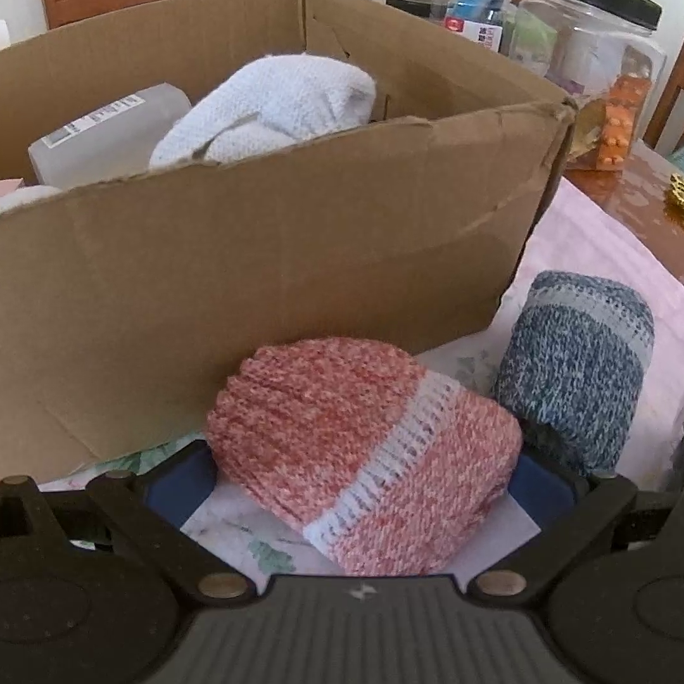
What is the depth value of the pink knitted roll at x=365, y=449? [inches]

Approximately 4.8 inches

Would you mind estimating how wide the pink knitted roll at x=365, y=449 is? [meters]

Approximately 0.079 meters

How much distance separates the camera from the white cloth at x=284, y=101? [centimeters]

Approximately 11.9 centimeters

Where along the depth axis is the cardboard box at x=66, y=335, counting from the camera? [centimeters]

Approximately 9.4 centimeters

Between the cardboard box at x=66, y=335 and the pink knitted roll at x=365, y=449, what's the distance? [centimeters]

Approximately 8.1 centimeters

